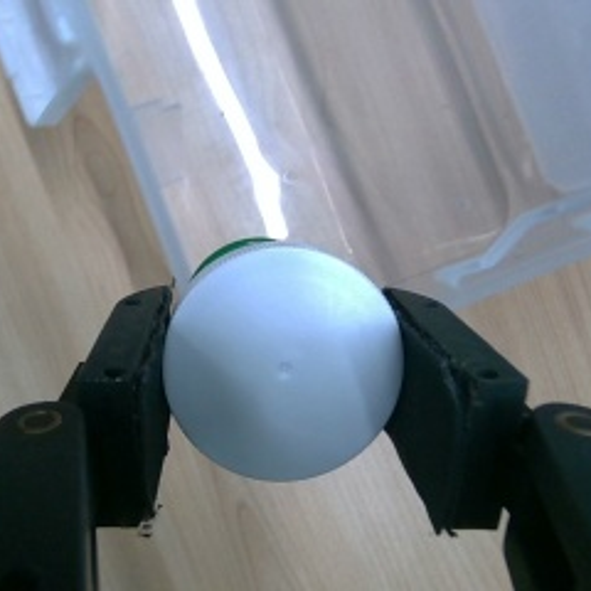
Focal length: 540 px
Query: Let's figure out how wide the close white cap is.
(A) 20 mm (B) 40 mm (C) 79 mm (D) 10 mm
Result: (B) 40 mm
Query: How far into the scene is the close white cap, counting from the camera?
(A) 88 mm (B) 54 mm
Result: (A) 88 mm
